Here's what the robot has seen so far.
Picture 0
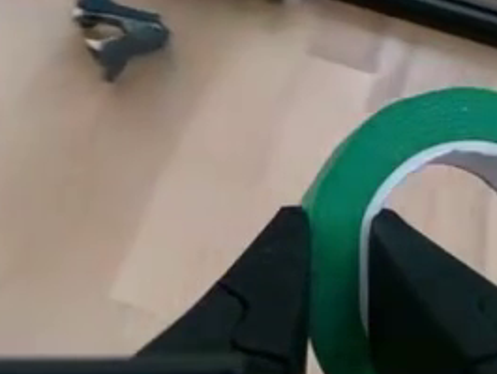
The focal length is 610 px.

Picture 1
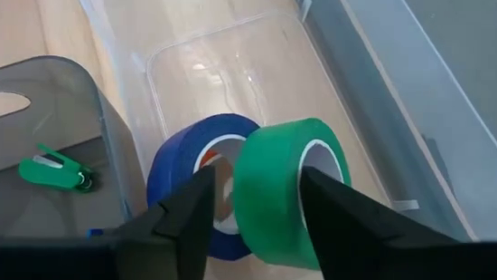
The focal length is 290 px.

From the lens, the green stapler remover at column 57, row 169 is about 166 mm away.
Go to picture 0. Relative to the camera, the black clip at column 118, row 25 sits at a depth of 368 mm.
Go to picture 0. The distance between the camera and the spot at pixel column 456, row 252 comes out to 319 mm.
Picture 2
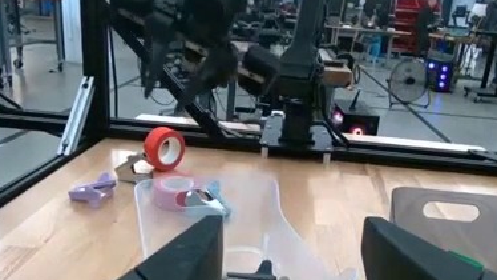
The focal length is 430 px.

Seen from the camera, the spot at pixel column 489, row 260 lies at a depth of 432 mm.
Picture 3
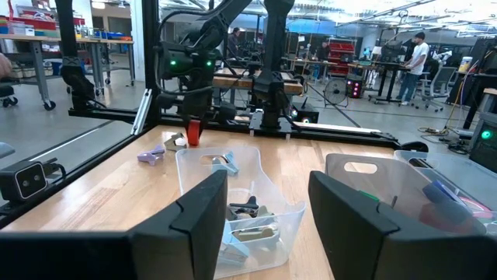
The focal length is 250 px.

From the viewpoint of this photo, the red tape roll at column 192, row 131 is 631 mm away.
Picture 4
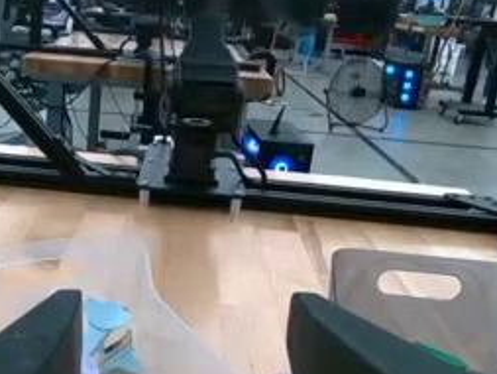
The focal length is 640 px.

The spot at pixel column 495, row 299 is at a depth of 470 mm.
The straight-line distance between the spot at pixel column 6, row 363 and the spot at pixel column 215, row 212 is 670 mm.
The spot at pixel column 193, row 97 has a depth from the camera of 712 mm.
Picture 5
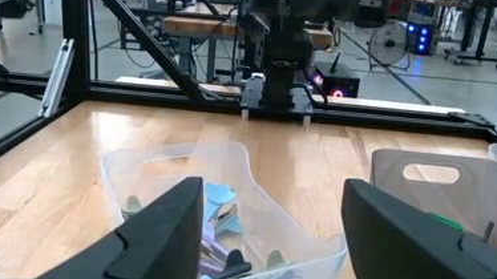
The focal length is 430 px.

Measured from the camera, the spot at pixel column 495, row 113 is 3218 mm away.
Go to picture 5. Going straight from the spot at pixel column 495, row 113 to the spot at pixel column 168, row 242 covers 3646 mm.
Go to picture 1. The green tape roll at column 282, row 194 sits 102 mm from the camera.
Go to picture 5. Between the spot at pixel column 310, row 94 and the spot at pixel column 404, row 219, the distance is 729 mm.
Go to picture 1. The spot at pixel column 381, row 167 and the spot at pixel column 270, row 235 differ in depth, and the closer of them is the spot at pixel column 270, row 235.
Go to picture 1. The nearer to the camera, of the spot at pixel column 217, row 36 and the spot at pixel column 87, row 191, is the spot at pixel column 87, row 191.
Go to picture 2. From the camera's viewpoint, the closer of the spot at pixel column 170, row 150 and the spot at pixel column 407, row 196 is the spot at pixel column 407, row 196.
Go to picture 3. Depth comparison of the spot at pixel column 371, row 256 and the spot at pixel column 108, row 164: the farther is the spot at pixel column 108, row 164.
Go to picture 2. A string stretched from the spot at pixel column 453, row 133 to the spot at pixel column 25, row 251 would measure 3557 mm.
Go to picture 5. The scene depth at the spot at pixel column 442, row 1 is 4579 mm.
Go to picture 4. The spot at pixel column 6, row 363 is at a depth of 73 mm.
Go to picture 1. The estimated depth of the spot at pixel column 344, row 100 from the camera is 203 mm.
